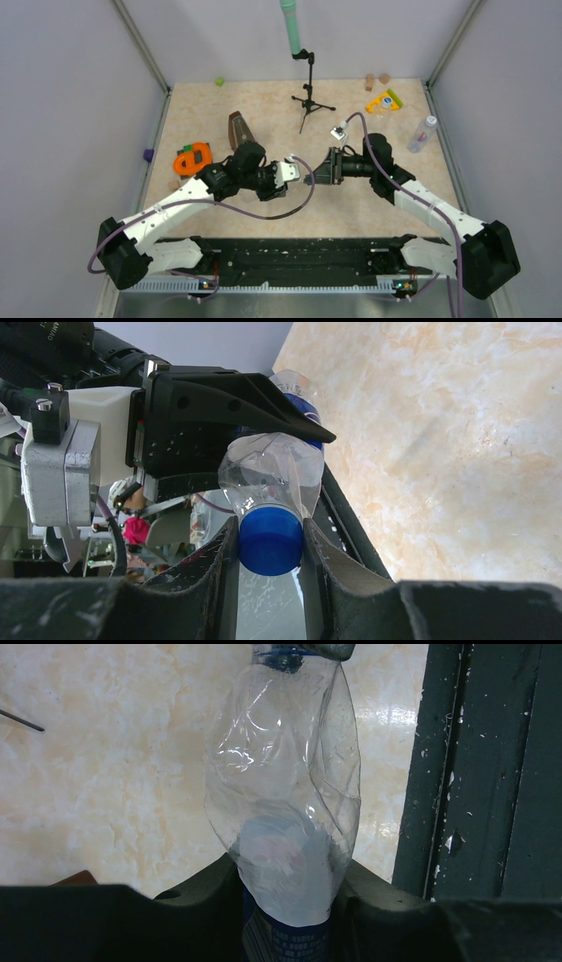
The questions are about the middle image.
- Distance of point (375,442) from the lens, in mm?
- roughly 379 mm
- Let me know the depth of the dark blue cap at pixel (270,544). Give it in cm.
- roughly 12.7 cm
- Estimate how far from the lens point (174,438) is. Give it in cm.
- roughly 17.6 cm
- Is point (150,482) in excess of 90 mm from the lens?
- yes
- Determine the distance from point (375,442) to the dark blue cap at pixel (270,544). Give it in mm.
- roughly 294 mm
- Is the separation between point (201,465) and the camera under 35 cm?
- yes
